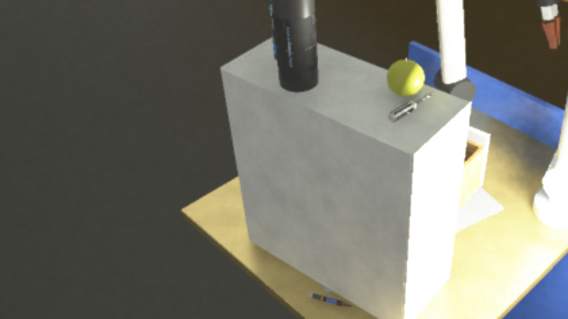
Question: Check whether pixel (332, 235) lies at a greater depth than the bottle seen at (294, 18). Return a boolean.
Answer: True

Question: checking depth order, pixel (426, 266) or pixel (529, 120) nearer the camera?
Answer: Pixel (426, 266).

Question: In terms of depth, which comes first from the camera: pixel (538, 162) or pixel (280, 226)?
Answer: Pixel (280, 226).

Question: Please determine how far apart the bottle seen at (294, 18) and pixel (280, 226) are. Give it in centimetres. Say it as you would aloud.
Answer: Fifty-three centimetres.

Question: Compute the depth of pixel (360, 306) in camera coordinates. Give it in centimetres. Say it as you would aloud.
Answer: One hundred forty-four centimetres.

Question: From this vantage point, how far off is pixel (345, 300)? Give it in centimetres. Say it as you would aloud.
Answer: One hundred forty-six centimetres.

